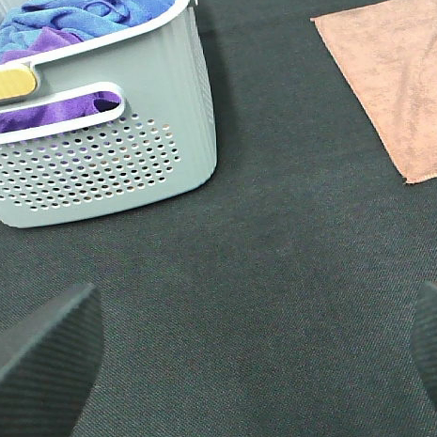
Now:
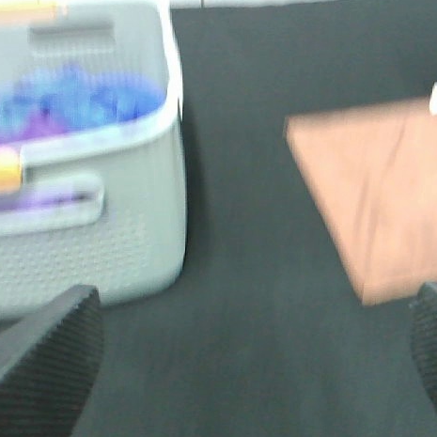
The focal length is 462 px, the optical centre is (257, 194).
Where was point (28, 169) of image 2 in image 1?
[37, 66]
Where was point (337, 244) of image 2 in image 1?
[377, 132]
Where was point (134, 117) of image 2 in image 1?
[148, 19]
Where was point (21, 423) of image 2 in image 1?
on the gripper
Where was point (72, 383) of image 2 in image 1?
on the gripper
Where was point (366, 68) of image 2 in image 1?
out of view
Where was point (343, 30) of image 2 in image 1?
out of view
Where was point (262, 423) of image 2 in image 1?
[310, 309]
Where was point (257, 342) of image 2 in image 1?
[298, 236]
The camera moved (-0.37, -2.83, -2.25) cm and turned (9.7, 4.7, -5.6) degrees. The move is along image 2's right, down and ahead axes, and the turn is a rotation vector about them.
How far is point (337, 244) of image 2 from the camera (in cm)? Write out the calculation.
In image 1: (377, 132)
Lens distortion: small
Corrected for the turn = (377, 132) rotated by (-9.7, -4.7, 5.6) degrees = (338, 221)
Shift in y = 221 − 244 = -23 px
Pixels from centre = 221 − 194 = 27 px
Depth = (focal length × move down − pixels from centre × move ahead) / shift = (462 × (-2.83) − 27 × (-2.25)) / (-23) = (-1307.46 − (-60.75)) / (-23) = -1246.71 / (-23) = 54.2 cm
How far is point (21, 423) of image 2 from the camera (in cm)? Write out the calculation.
In image 1: it moves with the camera, so can't triangulate
Depth ≈ 8.2 cm
